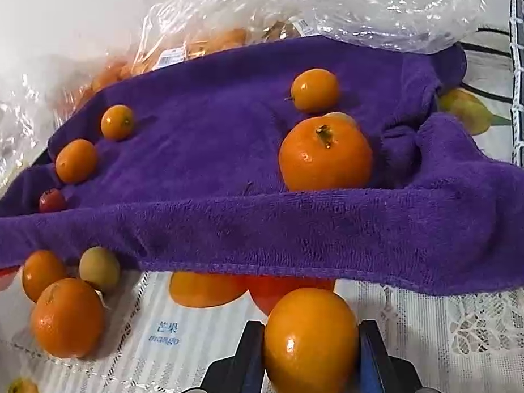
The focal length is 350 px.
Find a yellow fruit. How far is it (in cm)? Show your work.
Location: (311, 328)
Endpoints: (264, 349), (357, 351)
Span in the image = √((357 - 264)² + (351 - 349)²) = 93 px
True span ≈ 3.0 cm
Depth = focal length × true span / span in the image = 350 × 3.0 / 93 = 11.3 cm
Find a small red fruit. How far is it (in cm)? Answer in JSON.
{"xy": [50, 201], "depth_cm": 21.1}
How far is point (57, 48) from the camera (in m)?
0.434
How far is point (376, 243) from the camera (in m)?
0.129
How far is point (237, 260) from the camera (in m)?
0.153
